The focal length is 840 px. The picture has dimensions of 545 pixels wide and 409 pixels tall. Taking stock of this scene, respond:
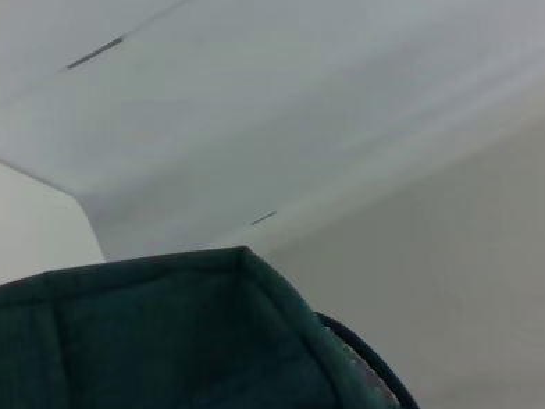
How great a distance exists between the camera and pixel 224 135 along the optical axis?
2.625 feet

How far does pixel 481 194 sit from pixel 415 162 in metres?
0.178

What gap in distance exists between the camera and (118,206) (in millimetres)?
873

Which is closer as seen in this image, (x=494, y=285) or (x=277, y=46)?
(x=277, y=46)

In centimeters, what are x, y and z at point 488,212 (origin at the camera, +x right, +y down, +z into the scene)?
(33.7, 1.2, 137.0)

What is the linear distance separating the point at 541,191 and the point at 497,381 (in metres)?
0.305

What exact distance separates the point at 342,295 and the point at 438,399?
0.219 meters

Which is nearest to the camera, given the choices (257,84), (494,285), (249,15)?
(249,15)

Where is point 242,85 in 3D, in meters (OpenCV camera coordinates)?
(-0.025, -0.099, 0.704)

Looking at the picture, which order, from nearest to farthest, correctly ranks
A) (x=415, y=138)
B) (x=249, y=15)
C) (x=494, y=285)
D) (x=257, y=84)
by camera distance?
(x=249, y=15) < (x=257, y=84) < (x=415, y=138) < (x=494, y=285)

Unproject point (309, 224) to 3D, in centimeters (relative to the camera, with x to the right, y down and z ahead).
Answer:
(5.8, 3.2, 133.8)

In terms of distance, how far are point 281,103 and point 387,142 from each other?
1.046 ft

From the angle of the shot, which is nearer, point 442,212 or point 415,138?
point 415,138

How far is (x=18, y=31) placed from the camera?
486 mm

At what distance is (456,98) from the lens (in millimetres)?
1014

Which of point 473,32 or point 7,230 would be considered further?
point 473,32

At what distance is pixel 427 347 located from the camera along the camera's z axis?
1.376 meters

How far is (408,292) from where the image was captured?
1.380 metres

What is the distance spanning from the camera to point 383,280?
4.537 feet

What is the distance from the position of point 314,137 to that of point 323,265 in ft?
1.639

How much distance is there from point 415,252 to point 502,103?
32.7 cm

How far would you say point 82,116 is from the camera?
631mm

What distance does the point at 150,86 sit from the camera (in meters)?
0.632
